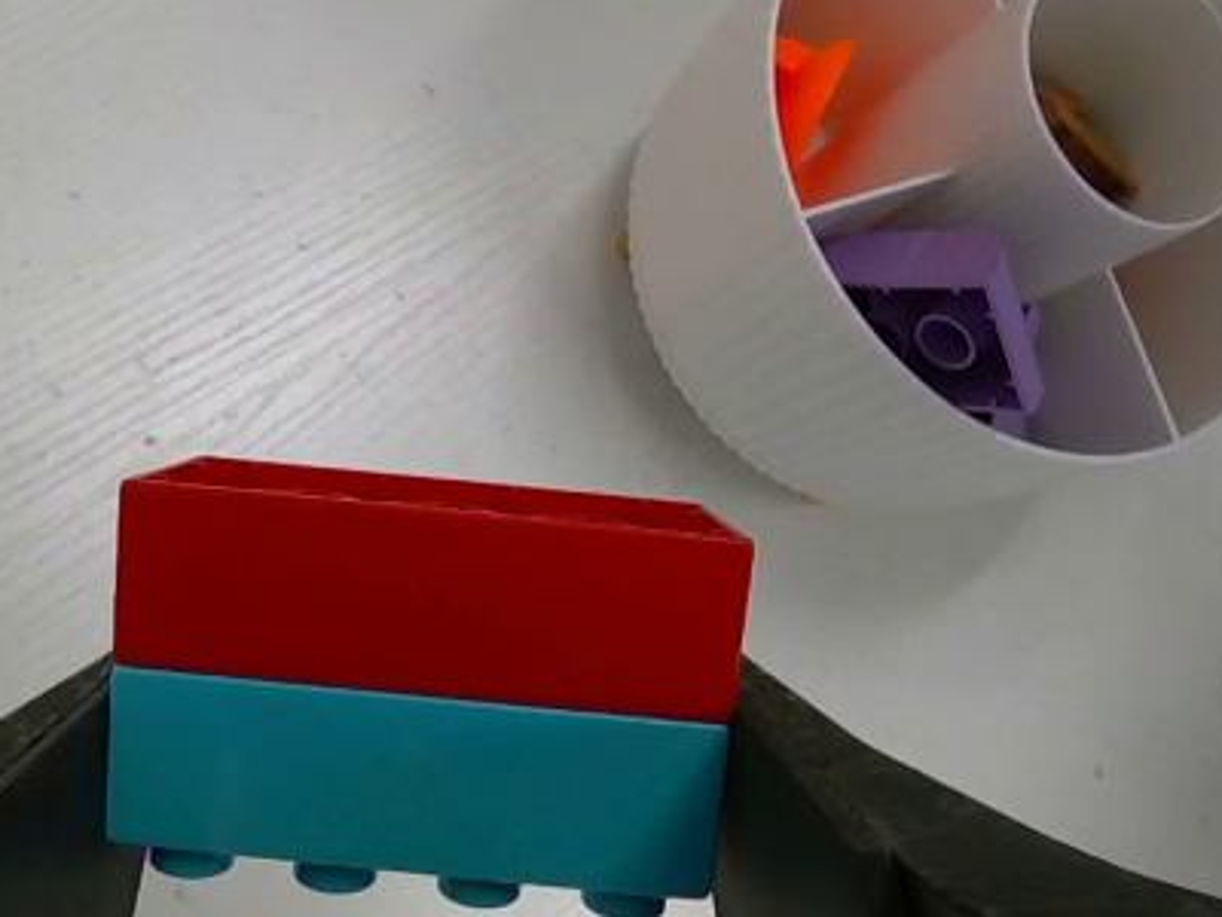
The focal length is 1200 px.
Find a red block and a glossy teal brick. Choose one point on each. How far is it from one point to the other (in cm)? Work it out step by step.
Red block: at (325, 576), depth ~ 12.0 cm
Glossy teal brick: at (279, 771), depth ~ 12.2 cm
Offset across the image ~ 2.1 cm
Depth offset = 12.2 - 12.0 = 0.2 cm
Distance = sqrt(offset across the image**2 + depth offset**2) = sqrt(2.1**2 + 0.2**2) = 2.1 cm
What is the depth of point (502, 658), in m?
0.12
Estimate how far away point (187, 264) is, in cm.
29.8
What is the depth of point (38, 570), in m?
0.28
